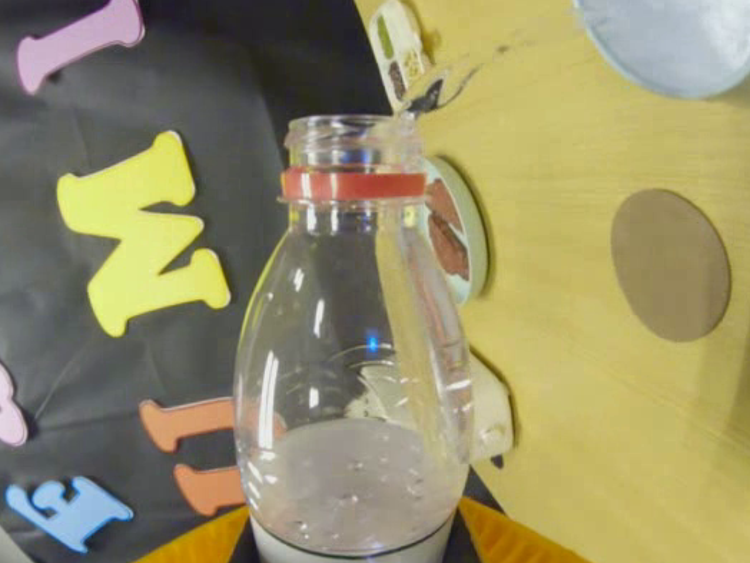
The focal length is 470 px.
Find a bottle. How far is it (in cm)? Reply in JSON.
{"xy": [354, 366], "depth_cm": 9.0}
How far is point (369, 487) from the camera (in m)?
0.095
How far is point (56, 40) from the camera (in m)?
0.615
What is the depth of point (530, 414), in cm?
56.7
